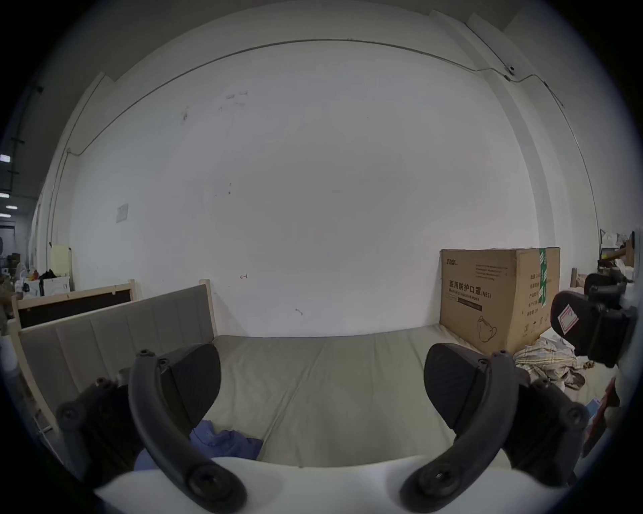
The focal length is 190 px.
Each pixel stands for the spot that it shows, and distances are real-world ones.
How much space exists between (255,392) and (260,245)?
822mm

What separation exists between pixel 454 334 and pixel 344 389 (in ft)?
2.52

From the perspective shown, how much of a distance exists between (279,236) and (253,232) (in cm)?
17.2

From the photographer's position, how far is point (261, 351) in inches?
36.88

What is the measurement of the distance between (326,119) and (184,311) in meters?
1.51

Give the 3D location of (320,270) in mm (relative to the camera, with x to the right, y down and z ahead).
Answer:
(-7, 76, 1142)

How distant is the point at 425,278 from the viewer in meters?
1.13

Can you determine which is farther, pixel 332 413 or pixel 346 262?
pixel 346 262

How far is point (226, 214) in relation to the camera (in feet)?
3.71

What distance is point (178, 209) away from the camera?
1130 millimetres

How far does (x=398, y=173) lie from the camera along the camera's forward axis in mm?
1107

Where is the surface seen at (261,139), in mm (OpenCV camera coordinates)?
(-419, -821, 1116)

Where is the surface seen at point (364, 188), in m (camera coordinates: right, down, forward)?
(0.267, -0.436, 1.121)

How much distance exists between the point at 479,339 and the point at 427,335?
1.067 feet

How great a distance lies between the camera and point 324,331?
3.769ft

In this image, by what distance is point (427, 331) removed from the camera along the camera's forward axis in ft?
3.40

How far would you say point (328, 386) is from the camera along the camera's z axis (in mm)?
633

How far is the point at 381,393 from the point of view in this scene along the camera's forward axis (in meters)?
0.56

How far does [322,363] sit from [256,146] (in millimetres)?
1382

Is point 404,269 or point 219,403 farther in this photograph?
point 404,269
